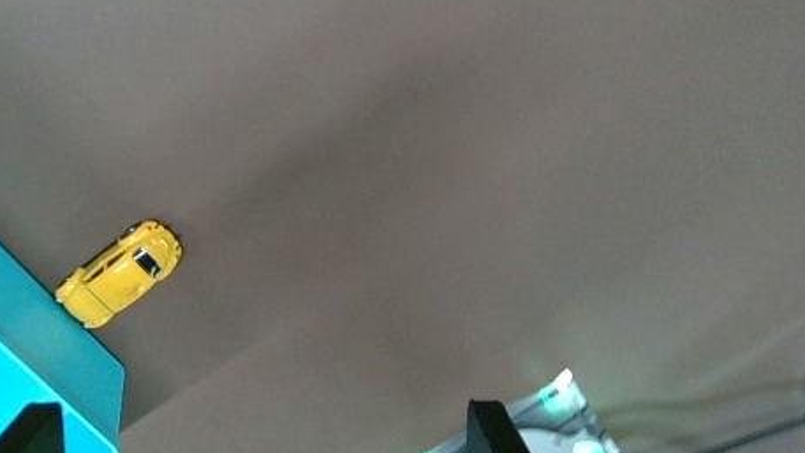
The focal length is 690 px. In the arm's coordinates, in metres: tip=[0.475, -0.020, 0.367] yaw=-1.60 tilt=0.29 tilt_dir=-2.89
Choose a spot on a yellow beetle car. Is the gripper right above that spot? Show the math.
Yellow beetle car: at (147, 254)
Where the gripper would land: (254, 62)
Gap right in the image ≈ -0.091 m
Gap up in the image ≈ -0.141 m
Image right, in the arm's axes = (cos(yaw), sin(yaw)) = (cos(-1.60), sin(-1.60)) = (-0.029, -1.000)
Image up, in the arm's axes = (-sin(yaw), cos(yaw)) = (1.000, -0.029)
Move = gap right · image right + gap up · image up = -0.091 · (-0.029, -1.000) + (-0.141) · (1.000, -0.029) = (-0.138, 0.095) m
Goal = tip + move = (0.475, -0.020) + (-0.138, 0.095) = (0.337, 0.075) m
Distance to move = √((-0.138)² + 0.095²) = 0.168 m
Lined up (within 0.02 m)? 0.168 ≥ 0.02, so no
